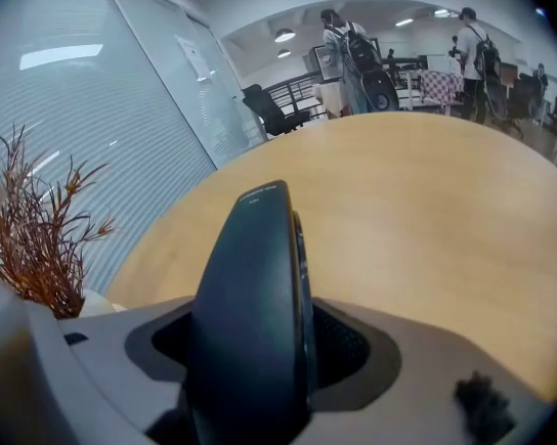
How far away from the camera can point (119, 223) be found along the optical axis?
360 millimetres

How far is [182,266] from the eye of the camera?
0.190m

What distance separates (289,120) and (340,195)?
7.612 ft

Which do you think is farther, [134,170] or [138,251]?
[134,170]

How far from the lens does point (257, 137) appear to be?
6.730ft

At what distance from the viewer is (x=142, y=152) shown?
46.5 centimetres

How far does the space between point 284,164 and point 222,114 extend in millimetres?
1352

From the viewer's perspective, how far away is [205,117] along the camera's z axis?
927 millimetres

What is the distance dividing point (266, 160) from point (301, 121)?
85.88 inches

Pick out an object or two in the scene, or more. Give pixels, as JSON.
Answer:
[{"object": "phone", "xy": [250, 311]}]

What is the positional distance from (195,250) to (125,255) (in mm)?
412

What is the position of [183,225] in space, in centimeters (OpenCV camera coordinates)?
(-18.7, 0.7, 27.3)

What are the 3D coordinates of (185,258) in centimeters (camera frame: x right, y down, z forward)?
(-13.5, 5.4, 20.1)

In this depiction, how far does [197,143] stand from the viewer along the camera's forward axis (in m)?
0.816

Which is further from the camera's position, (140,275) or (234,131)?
(234,131)

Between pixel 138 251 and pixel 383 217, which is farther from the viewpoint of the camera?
pixel 138 251

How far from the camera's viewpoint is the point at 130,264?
0.257 meters

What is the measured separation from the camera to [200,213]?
11.05 inches
